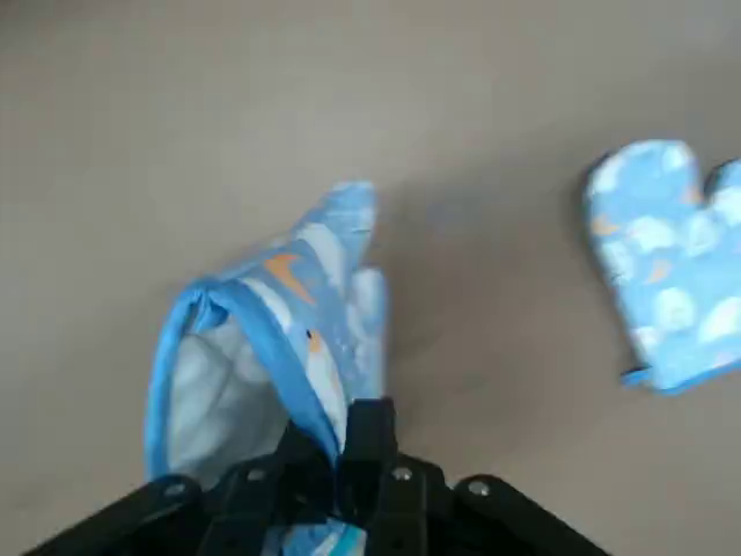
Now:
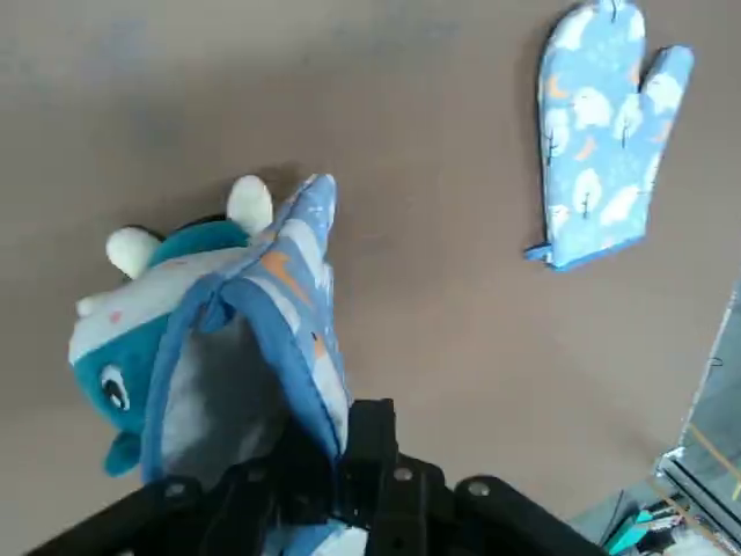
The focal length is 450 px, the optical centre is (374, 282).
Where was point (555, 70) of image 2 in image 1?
[595, 212]
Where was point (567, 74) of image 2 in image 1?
[612, 212]
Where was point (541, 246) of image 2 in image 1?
[639, 369]
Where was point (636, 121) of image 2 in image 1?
[711, 235]
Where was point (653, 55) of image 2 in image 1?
[709, 175]
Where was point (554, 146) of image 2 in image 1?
[619, 274]
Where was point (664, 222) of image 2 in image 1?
out of view
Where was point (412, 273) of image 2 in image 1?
[501, 409]
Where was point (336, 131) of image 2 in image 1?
[406, 295]
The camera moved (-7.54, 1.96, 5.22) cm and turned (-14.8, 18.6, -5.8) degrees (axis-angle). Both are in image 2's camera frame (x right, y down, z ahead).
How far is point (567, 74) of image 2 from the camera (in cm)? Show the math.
Same point in image 1: (612, 212)
Lens distortion: small
Corrected for the turn = (612, 212) rotated by (14.8, -18.6, 5.8) degrees = (467, 117)
Shift in x = 467 - 567 = -100 px
Pixels from centre = 467 - 374 = 93 px
Depth = (focal length * move right - pixels from centre * move ahead) / shift = (450 * (-7.54) - 93 * 5.22) / (-100) = (-3393 - 485.46) / (-100) = -3878.46 / (-100) = 38.8 cm
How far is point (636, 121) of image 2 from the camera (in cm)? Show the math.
Same point in image 1: (711, 235)
Lens distortion: small
Corrected for the turn = (711, 235) rotated by (14.8, -18.6, 5.8) degrees = (540, 153)
Shift in x = 540 - 636 = -96 px
Pixels from centre = 540 - 374 = 166 px
Depth = (focal length * move right - pixels from centre * move ahead) / shift = (450 * (-7.54) - 166 * 5.22) / (-96) = (-3393 - 866.52) / (-96) = -4259.52 / (-96) = 44.4 cm
